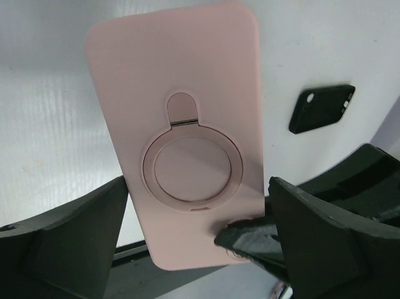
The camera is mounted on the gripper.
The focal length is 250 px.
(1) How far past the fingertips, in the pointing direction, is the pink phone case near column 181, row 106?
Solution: 0.5 in.
